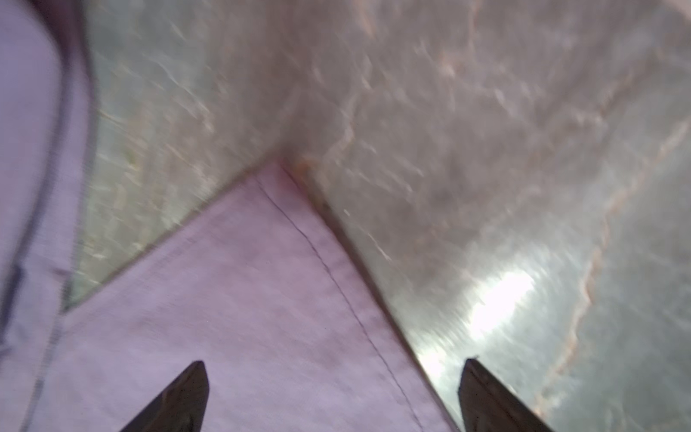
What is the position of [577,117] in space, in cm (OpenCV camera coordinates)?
(9.4, -3.7, 12.3)

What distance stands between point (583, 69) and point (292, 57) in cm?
12.3

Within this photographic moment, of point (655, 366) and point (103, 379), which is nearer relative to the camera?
point (655, 366)

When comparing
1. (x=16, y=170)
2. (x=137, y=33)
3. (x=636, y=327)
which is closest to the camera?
(x=636, y=327)

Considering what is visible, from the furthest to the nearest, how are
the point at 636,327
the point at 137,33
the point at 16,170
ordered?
the point at 16,170, the point at 137,33, the point at 636,327

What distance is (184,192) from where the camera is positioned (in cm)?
15.7

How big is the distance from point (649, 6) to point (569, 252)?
9.1 centimetres

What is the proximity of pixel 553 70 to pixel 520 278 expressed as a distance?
82mm

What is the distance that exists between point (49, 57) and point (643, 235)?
1.018ft

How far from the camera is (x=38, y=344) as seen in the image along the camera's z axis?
0.614 ft

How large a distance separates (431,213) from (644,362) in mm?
103

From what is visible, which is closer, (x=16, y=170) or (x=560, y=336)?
(x=560, y=336)

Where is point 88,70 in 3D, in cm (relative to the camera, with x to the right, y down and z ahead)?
(-15.0, -7.9, 16.1)

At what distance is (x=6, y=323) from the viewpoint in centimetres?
19.1

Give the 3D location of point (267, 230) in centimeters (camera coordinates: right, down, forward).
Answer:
(-4.1, 0.7, 15.1)

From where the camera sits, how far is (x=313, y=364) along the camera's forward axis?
6.06 inches

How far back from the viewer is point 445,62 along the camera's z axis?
0.13 m

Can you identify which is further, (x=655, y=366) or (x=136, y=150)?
(x=136, y=150)

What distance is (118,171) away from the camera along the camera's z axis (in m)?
0.16

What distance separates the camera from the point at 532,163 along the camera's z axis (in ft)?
0.42

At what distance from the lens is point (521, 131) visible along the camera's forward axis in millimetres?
127

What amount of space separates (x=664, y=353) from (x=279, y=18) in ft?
0.71

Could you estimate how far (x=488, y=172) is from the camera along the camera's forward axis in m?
0.13
